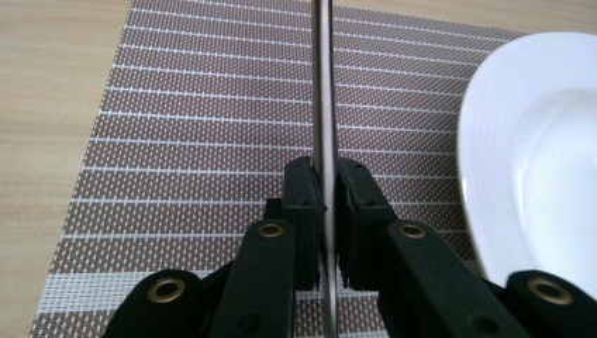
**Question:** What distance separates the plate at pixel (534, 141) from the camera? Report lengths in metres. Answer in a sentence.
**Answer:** The picture puts the plate at pixel (534, 141) at a depth of 0.142 meters.

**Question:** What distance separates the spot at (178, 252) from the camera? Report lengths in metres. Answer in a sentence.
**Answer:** The picture puts the spot at (178, 252) at a depth of 0.106 meters.

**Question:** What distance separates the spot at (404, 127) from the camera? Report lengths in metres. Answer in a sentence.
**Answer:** The picture puts the spot at (404, 127) at a depth of 0.152 meters.

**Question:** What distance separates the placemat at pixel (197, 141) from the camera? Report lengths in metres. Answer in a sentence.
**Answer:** The picture puts the placemat at pixel (197, 141) at a depth of 0.126 meters.

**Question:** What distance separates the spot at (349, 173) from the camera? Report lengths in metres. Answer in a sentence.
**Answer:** The picture puts the spot at (349, 173) at a depth of 0.093 meters.

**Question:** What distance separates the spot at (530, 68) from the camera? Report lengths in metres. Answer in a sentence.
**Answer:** The picture puts the spot at (530, 68) at a depth of 0.139 meters.

